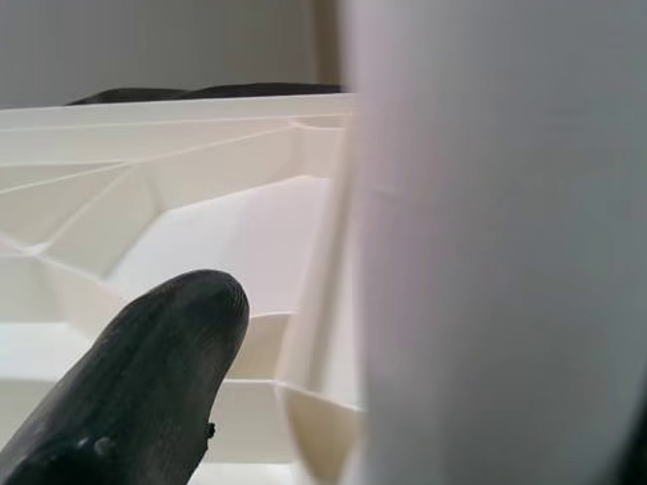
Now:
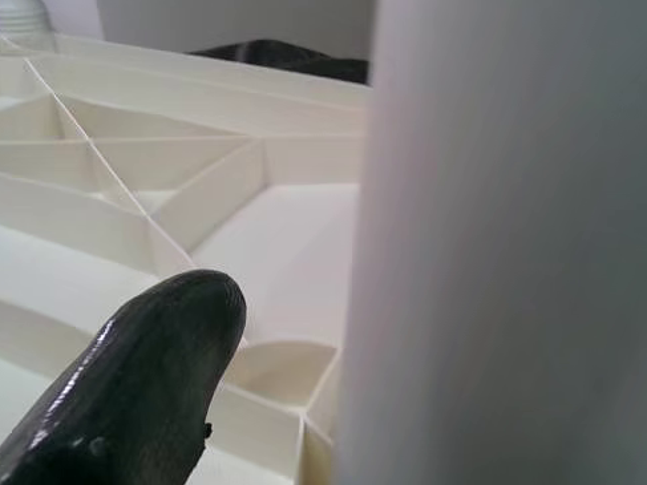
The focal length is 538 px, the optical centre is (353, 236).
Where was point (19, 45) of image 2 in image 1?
out of view
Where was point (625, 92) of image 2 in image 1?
out of view
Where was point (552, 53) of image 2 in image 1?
out of view
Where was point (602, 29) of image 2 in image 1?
out of view
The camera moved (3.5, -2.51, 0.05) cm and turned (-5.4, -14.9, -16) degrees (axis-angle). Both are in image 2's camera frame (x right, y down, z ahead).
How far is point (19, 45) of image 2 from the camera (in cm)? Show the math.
In image 1: out of view, so can't triangulate
Estimated depth ≈ 47.3 cm
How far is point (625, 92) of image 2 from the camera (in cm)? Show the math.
In image 1: out of view, so can't triangulate
Estimated depth ≈ 6.1 cm
